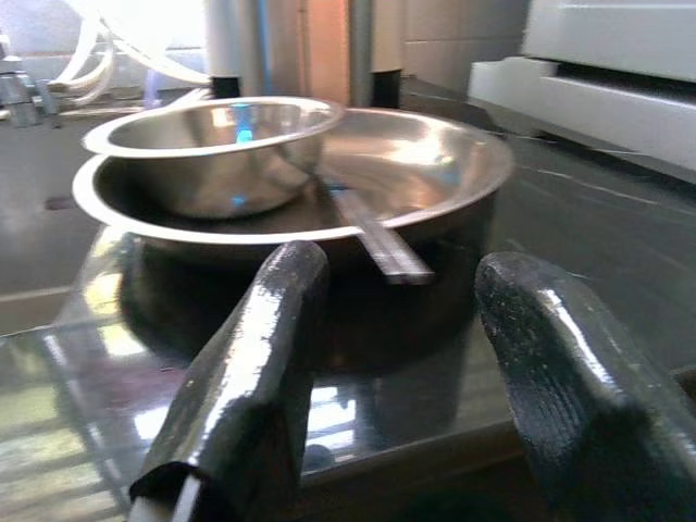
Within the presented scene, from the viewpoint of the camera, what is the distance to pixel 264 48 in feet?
1.125

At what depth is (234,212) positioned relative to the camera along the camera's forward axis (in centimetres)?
20.2

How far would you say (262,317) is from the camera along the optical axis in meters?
0.067

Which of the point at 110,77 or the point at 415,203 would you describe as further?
the point at 110,77

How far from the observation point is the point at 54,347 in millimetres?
144

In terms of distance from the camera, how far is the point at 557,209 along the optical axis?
0.784 ft

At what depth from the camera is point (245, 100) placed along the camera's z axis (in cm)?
25.2

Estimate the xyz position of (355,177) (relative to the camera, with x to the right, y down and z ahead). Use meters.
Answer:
(0.003, -0.042, 0.247)

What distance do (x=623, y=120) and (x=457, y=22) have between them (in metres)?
0.360

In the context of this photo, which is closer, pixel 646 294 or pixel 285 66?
pixel 646 294

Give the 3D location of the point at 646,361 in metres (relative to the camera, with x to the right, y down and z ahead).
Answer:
(0.041, 0.015, 0.059)

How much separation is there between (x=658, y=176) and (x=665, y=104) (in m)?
0.086

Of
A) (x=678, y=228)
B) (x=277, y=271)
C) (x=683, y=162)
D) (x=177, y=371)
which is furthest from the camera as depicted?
(x=683, y=162)

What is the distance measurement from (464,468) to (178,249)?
11.1 centimetres

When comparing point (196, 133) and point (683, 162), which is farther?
point (683, 162)

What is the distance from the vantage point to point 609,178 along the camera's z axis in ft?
0.923

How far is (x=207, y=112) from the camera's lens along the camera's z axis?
0.813 ft

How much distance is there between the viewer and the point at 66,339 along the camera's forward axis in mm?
148

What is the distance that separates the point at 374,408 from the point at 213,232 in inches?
4.65

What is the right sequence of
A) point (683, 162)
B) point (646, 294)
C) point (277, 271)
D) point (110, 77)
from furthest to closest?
point (110, 77) → point (683, 162) → point (646, 294) → point (277, 271)

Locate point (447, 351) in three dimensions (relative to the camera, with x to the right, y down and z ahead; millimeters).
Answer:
(32, 33, 141)

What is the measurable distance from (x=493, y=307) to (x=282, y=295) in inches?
1.72

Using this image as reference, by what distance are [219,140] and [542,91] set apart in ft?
1.144
